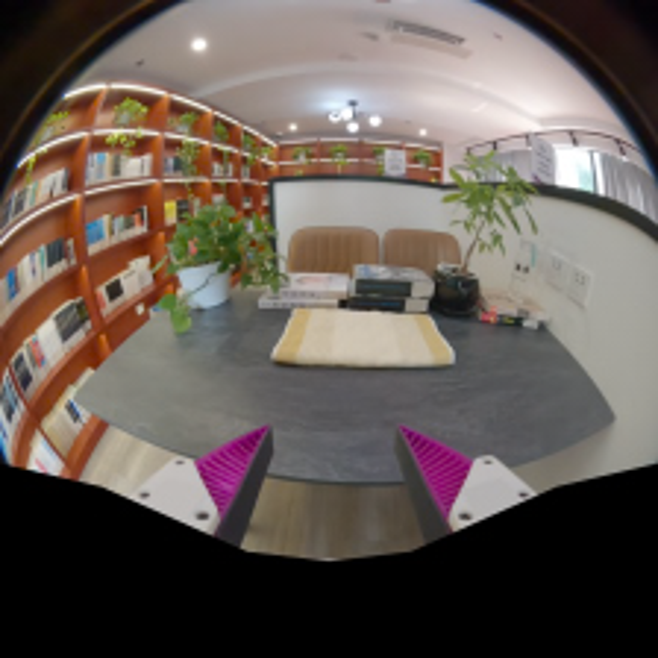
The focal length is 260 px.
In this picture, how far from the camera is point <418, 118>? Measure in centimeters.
About 262.8 centimetres

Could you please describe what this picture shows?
The picture shows a fisheye view of a dark grey table with a folded cream and yellow cloth, stacks of books and two potted plants, with brown chairs behind it, tall filled bookshelves to the left, and two gripper fingers with magenta inner surfaces in the foreground.

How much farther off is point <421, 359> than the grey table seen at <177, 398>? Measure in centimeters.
About 7.8 centimetres

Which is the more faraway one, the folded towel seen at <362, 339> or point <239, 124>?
Point <239, 124>

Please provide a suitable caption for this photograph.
A gripper faces a dark table holding a folded cloth, books and potted plants in a room lined with bookshelves.

